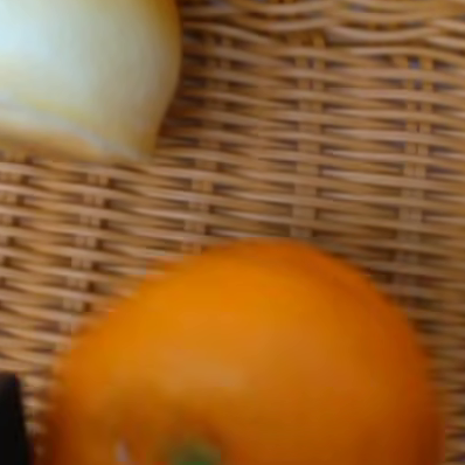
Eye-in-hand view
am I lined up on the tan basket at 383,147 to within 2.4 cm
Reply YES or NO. NO.
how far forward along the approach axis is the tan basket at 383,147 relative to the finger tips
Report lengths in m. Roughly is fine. 0.07
